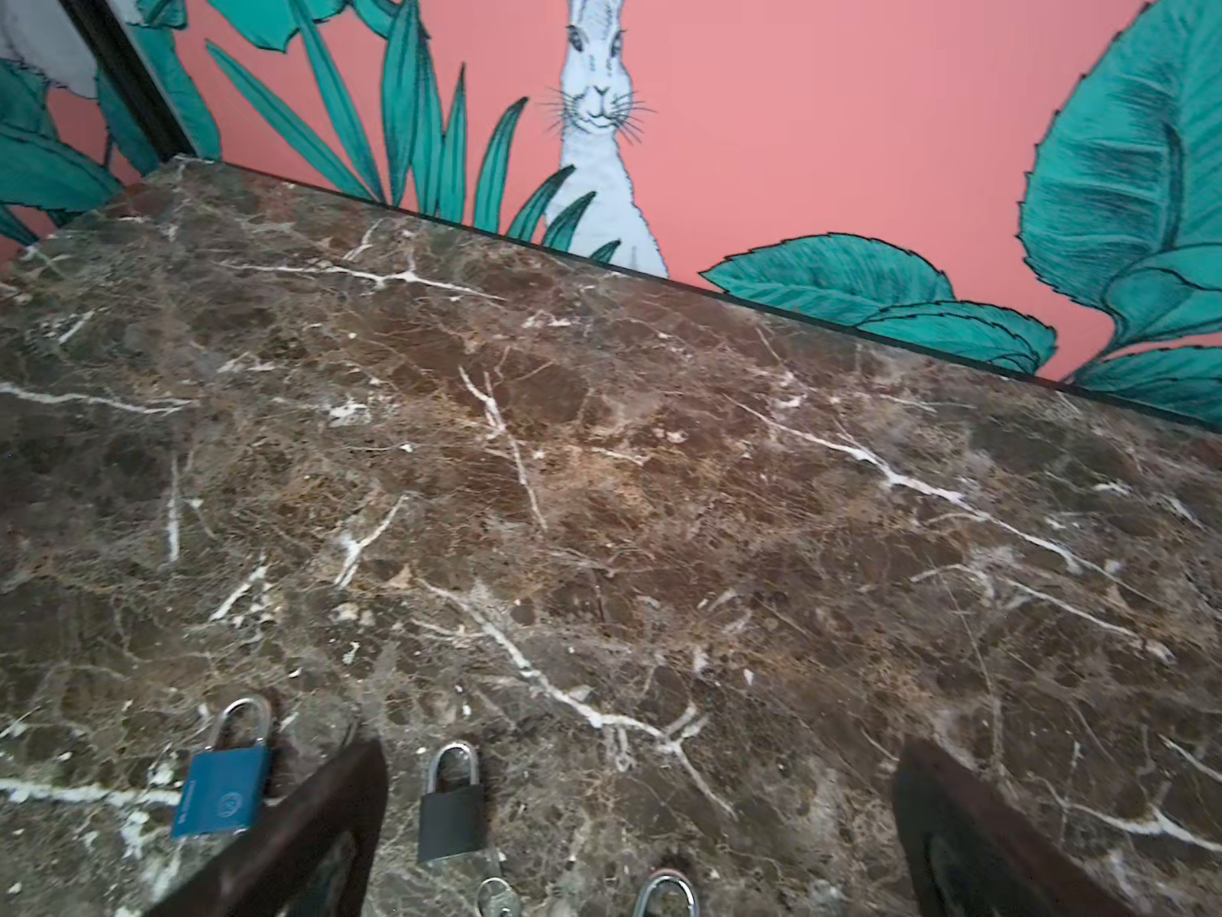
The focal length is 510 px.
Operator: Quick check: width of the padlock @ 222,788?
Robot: 4.1 cm
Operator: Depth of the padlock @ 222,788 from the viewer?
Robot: 26.0 cm
